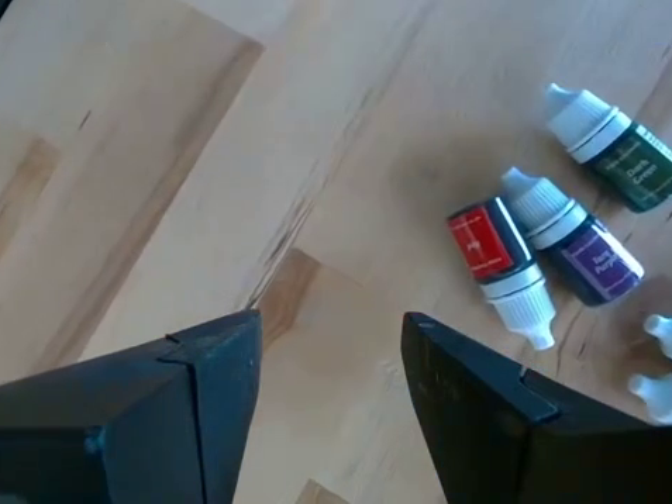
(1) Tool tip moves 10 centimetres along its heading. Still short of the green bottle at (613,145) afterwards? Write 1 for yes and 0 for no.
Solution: 0
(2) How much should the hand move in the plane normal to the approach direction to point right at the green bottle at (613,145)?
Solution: Move the gripper 3.3 inches right and 1.5 inches up.
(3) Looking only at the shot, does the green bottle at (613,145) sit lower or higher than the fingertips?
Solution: The green bottle at (613,145) is higher in the shot.
